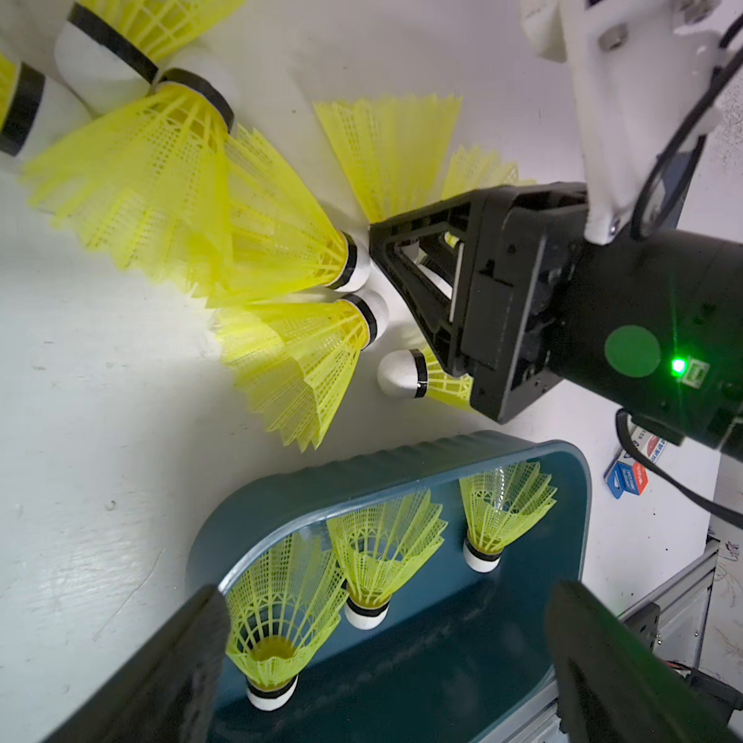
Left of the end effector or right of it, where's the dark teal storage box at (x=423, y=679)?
Right.

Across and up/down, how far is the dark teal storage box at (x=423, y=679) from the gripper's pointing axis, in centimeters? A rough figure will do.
Right: 2 centimeters, then down: 20 centimeters.

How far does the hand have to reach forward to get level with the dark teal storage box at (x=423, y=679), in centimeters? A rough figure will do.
9 centimeters.

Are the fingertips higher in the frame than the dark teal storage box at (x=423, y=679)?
Yes.

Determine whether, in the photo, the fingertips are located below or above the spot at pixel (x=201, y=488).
Below.

